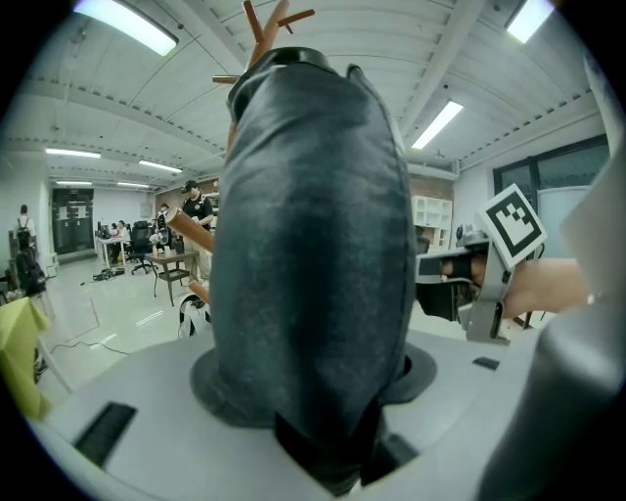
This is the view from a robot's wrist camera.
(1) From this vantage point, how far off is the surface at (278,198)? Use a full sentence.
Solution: Relative to the camera, the surface at (278,198) sits at a depth of 5 centimetres.
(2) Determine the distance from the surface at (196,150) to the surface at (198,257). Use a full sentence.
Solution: The surface at (196,150) and the surface at (198,257) are 267 centimetres apart.
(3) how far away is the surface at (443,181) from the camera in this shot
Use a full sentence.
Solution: Measured from the camera, the surface at (443,181) is 289 centimetres away.
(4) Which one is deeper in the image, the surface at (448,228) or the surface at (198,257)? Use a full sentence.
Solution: Comparing how far the surface at (198,257) and the surface at (448,228) are from the camera, the farther is the surface at (448,228).
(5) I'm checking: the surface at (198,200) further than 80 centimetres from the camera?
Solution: yes
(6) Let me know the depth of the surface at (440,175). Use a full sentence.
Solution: The distance between the lens and the surface at (440,175) is 283 centimetres.
